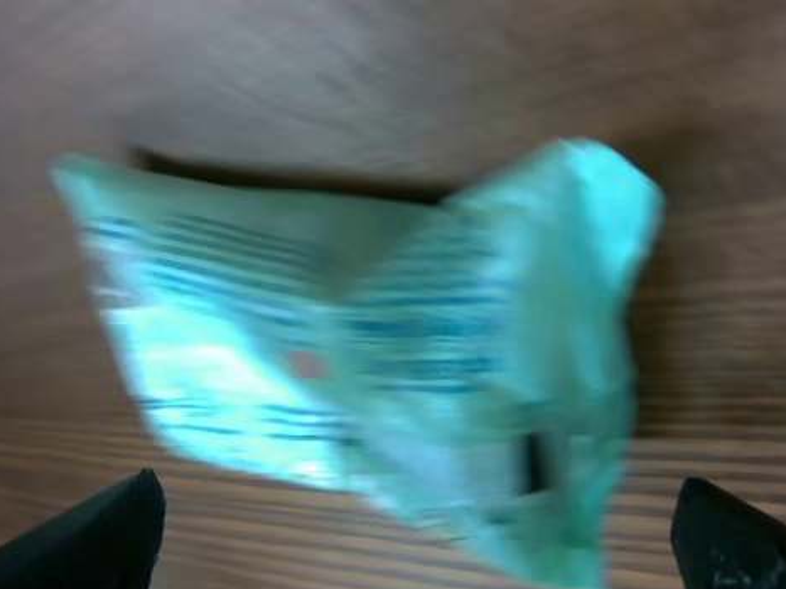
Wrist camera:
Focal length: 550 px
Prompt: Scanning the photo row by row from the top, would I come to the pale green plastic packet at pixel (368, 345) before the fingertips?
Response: Yes.

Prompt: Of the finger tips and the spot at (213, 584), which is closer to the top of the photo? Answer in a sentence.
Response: The finger tips are closer to the top edge than the spot at (213, 584).

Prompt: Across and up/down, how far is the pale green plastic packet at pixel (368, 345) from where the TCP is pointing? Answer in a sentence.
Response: The horizontal and vertical correction to target the pale green plastic packet at pixel (368, 345) is 8mm left and 29mm up.

